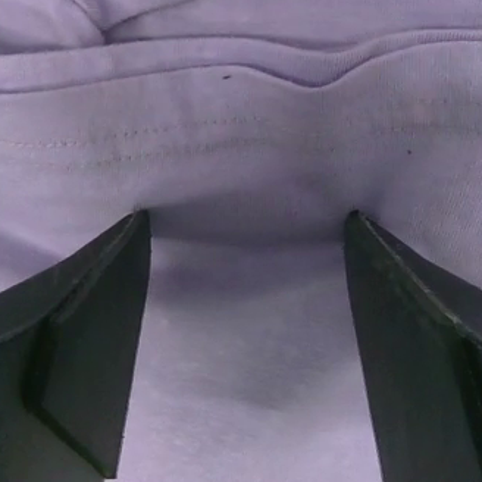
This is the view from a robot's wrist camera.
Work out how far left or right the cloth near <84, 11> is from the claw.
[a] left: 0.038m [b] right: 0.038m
[a] left: 0.038m
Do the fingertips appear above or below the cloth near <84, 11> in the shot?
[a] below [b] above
[a] below
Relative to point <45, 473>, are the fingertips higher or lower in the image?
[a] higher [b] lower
[a] higher
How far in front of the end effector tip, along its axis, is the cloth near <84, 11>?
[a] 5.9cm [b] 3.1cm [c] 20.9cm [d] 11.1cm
[b] 3.1cm
